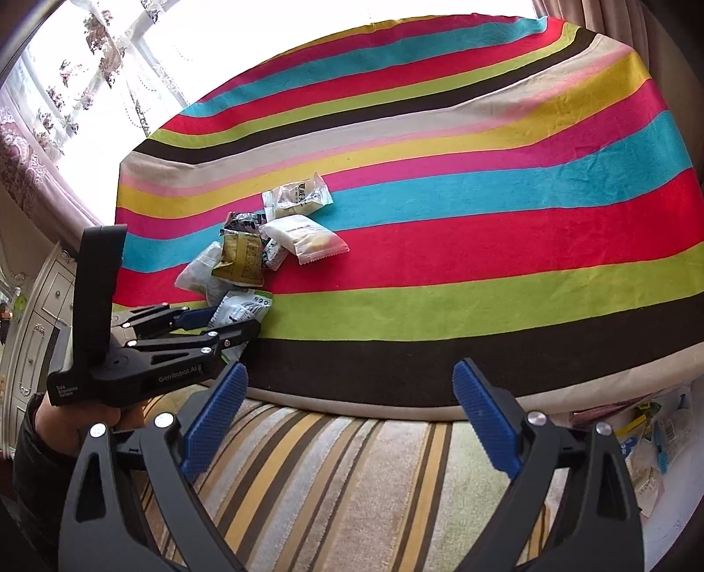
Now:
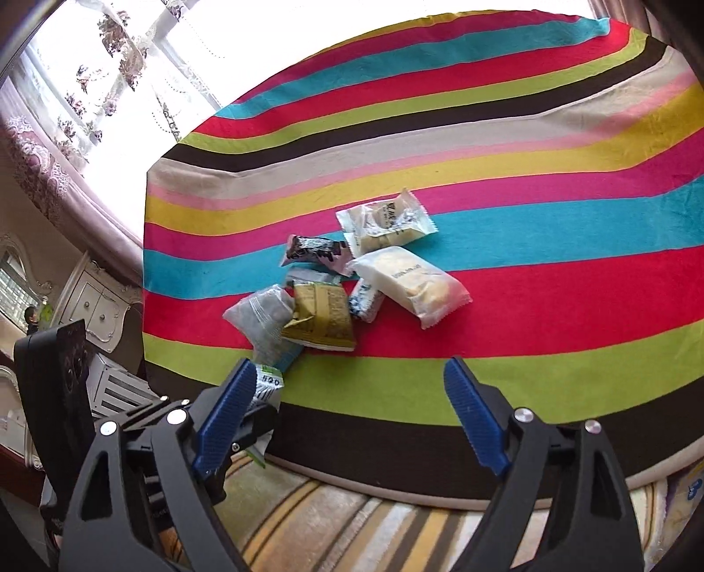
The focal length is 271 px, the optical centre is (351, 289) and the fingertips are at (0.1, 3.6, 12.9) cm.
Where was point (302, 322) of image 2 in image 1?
[226, 266]
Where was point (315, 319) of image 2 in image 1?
[234, 264]
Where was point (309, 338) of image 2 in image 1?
[230, 277]
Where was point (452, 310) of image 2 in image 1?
[329, 255]
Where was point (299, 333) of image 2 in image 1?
[223, 274]
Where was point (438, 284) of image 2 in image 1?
[318, 235]
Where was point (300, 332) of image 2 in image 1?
[224, 273]
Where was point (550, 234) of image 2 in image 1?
[426, 199]
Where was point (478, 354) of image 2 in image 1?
[348, 287]
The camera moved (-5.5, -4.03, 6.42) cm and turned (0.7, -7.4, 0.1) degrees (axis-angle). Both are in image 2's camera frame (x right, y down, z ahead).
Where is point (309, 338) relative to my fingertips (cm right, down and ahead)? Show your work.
Same point in image 1: (230, 277)
Lens distortion: small
Without the rotation = (230, 277) rotated by (-0.7, 7.4, -0.1) degrees = (270, 281)
Disparity in y = 281 - 338 = -57 px
Pixels from centre = 281 - 289 = -8 px
Depth = (focal length * move down - pixels from centre * move ahead) / disparity = (271 * (-4.03) - (-8) * 6.42) / (-57) = (-1092.13 - (-51.36)) / (-57) = -1040.77 / (-57) = 18.3 cm
Right of the camera = (x - centre x) * depth / focal length = (309 - 351) * 18.3 / 271 = -2.8 cm
Down from the camera = (y - centre y) * depth / focal length = (338 - 289) * 18.3 / 271 = 3.3 cm
Offset = (right, down, depth) - fingertips = (-2.8, 3.3, 18.3) - (0.1, 3.6, 12.9) = (-2.9, -0.3, 5.4) cm
Between the fingers? no
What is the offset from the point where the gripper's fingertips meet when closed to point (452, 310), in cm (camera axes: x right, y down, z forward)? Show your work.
Same point in image 1: (329, 255)
Lens distortion: small
Without the rotation = (329, 255) rotated by (-0.7, 7.4, -0.1) degrees = (364, 258)
Disparity in x = 364 - 452 = -88 px
Pixels from centre = 364 - 351 = 13 px
Depth = (focal length * move right - pixels from centre * move ahead) / disparity = (271 * (-5.5) - 13 * 6.42) / (-88) = (-1490.5 - 83.46) / (-88) = -1573.96 / (-88) = 17.9 cm
Right of the camera ≈ 7.0 cm
Down from the camera ≈ 1.5 cm
Offset = (right, down, depth) - fingertips = (7.0, 1.5, 17.9) - (0.1, 3.6, 12.9) = (6.9, -2.1, 5.0) cm
Between the fingers? no
